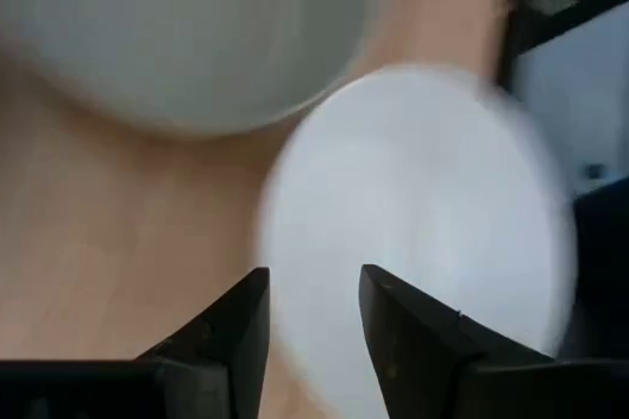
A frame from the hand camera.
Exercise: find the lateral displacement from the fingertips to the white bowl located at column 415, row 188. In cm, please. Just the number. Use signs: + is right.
7.2

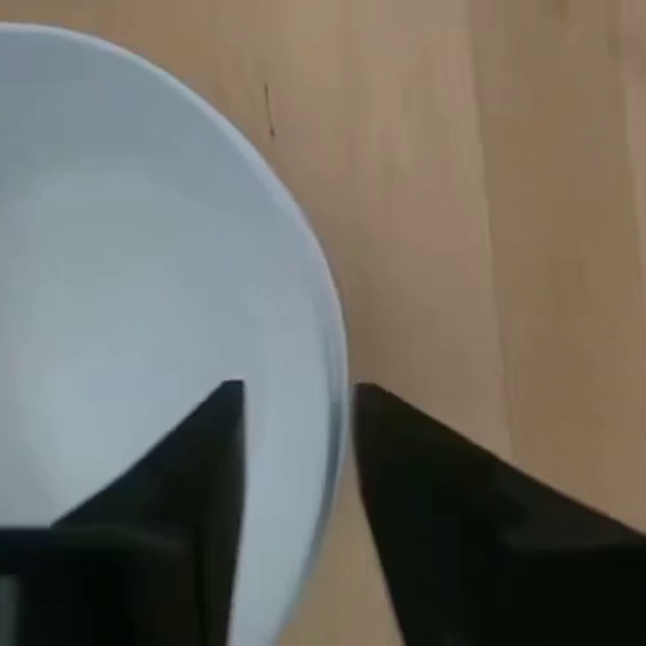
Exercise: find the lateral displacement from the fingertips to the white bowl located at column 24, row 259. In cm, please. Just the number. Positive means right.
-7.7

